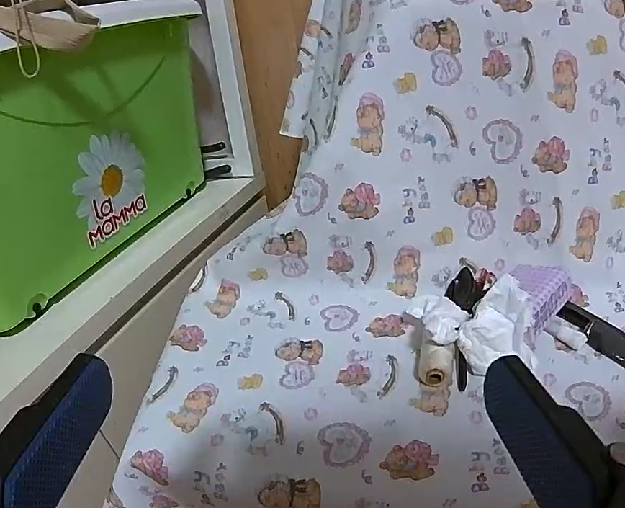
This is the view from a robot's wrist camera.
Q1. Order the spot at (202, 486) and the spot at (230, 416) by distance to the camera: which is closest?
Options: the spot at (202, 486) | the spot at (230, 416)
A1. the spot at (202, 486)

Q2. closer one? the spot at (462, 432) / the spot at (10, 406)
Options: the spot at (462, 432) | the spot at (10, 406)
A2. the spot at (462, 432)

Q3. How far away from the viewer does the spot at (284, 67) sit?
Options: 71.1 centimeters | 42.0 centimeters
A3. 71.1 centimeters

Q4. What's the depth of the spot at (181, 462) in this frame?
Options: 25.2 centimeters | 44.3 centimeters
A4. 25.2 centimeters

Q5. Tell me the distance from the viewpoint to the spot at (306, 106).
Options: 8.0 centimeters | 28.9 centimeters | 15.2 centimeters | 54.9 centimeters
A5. 54.9 centimeters

